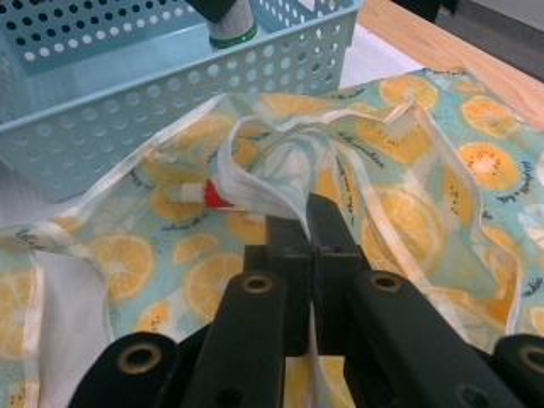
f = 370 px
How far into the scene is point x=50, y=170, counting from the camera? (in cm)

25.8 cm.

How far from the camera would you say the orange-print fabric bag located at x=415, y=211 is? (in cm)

24.4 cm.

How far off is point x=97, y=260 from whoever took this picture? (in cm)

24.8 cm.

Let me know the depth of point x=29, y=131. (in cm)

22.8 cm.

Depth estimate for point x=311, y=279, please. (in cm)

8.3 cm.

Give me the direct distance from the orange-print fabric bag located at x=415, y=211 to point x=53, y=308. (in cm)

24.3 cm.

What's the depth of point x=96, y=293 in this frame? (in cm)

23.9 cm.

